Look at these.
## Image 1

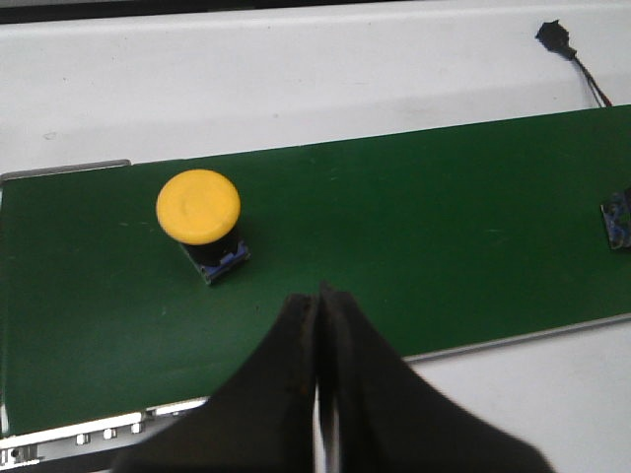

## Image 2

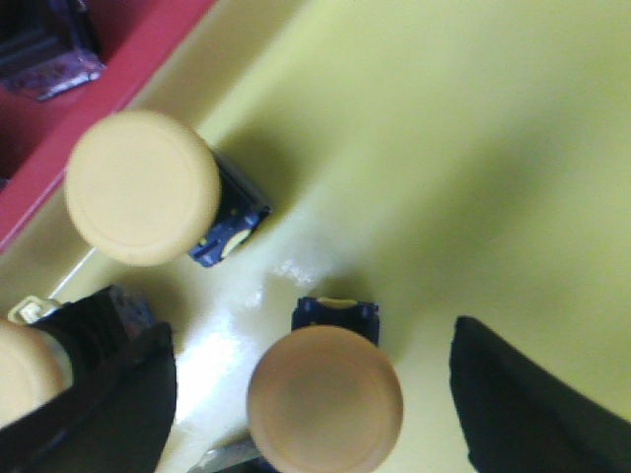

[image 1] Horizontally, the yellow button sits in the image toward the left.
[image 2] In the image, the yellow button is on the left.
